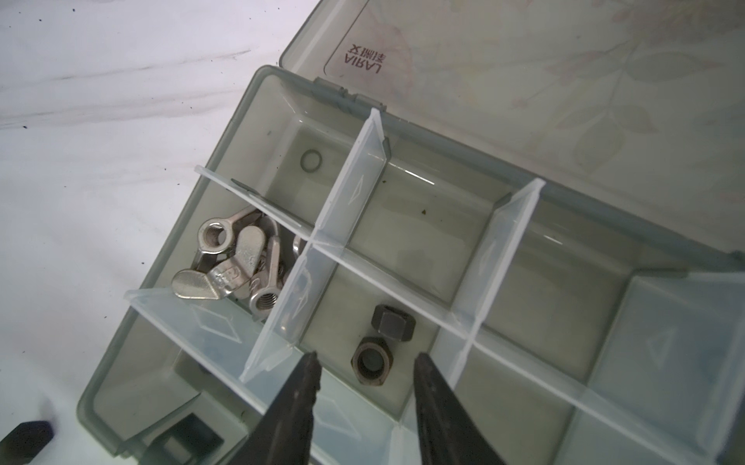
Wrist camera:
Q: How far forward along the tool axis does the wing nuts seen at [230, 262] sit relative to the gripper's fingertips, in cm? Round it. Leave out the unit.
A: 6
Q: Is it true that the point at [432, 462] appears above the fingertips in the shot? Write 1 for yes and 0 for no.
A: 0
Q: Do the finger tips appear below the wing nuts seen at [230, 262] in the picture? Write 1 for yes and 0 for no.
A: 1
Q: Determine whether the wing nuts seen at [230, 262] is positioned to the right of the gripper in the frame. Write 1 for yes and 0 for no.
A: 0
